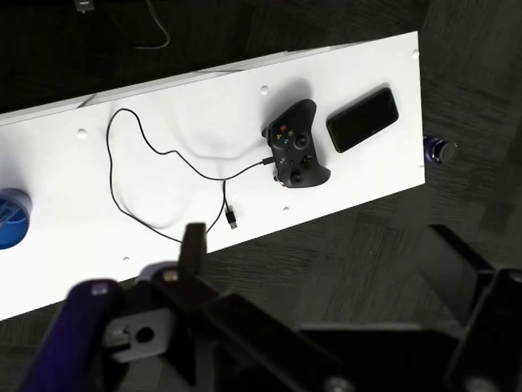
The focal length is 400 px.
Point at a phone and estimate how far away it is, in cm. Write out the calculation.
Location: (362, 120)
Opposite edges: (331, 138), (395, 102)
Span in pixels = √((395 − 331)² + (138 − 102)²) = 73 px
Physical span ≈ 14.2 cm
Distance = focal length × physical span ÷ span in pixels = 400 × 14.2 ÷ 73 = 77.8 cm
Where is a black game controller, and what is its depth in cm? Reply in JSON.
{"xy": [299, 144], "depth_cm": 66.4}
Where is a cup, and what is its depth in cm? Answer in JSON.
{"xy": [11, 234], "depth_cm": 55.5}
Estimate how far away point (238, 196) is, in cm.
71.4
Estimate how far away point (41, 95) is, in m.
1.13
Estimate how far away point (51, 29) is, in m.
1.10
